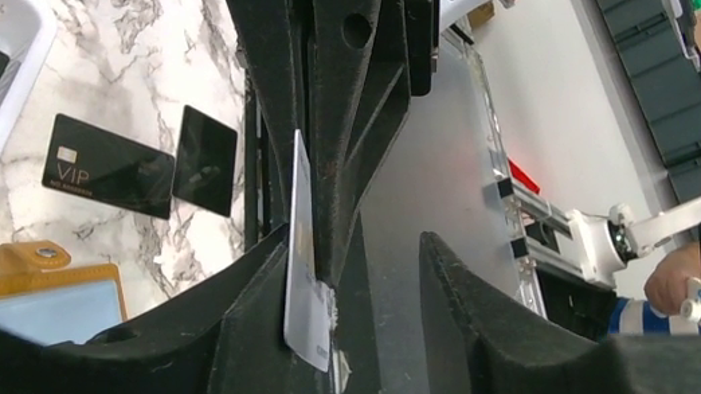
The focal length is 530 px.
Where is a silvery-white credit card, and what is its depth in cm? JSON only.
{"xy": [309, 312], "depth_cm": 15.3}
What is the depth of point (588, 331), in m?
1.085
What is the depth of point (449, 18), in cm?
45.5
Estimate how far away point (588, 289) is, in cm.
109.3
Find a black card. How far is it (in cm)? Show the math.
Position in the image: (94, 164)
Opposite edges: (49, 149), (171, 185)
Apparent span = √((171 - 49)² + (185 - 149)²) = 127 px
Physical span ≈ 8.3 cm
Depth = focal length × physical span / apparent span = 530 × 8.3 / 127 = 34.6 cm
